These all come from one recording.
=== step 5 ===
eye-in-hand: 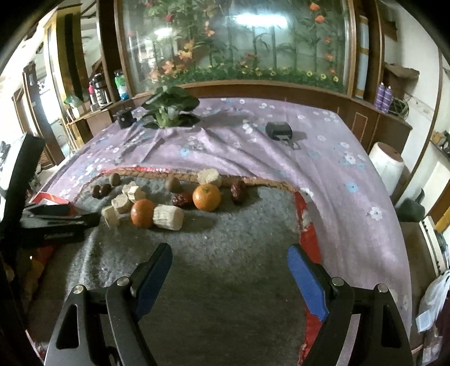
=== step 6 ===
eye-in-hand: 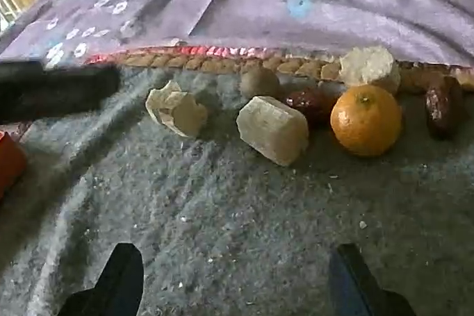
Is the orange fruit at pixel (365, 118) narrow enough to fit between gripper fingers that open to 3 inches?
yes
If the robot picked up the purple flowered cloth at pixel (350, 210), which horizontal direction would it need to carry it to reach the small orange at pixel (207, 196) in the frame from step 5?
left
